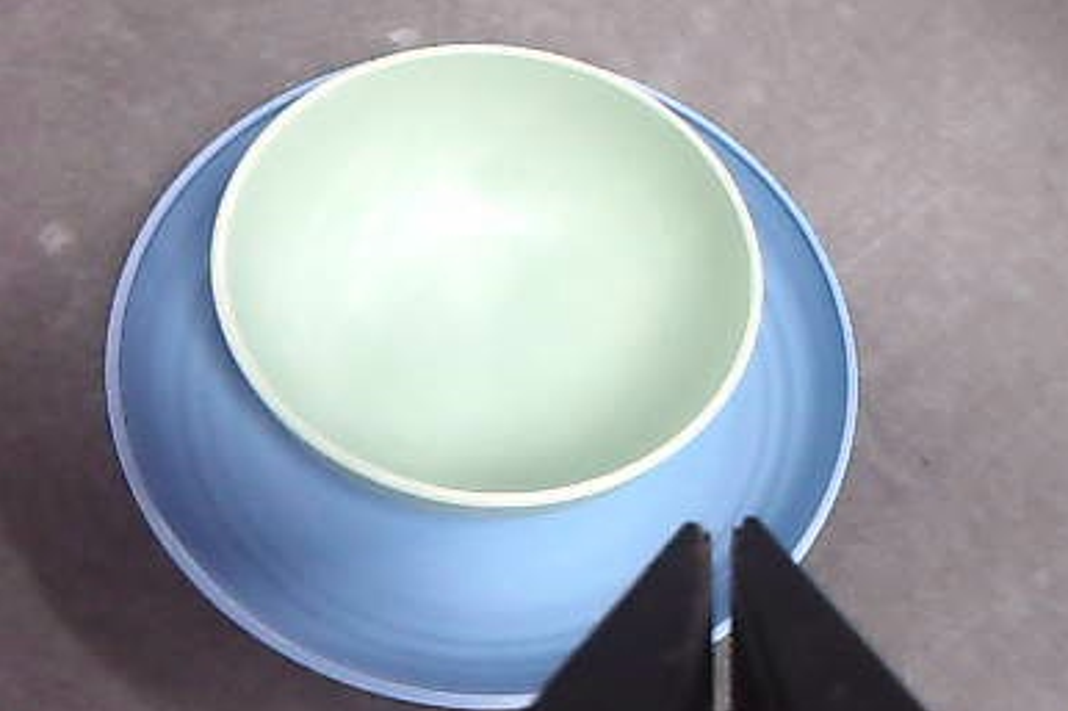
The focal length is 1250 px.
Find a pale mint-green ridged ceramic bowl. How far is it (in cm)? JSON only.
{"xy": [491, 278], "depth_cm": 37.8}
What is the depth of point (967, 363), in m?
0.407
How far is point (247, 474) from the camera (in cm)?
32.9
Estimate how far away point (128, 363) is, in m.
0.319
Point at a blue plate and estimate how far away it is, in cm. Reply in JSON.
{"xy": [399, 596], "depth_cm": 32.2}
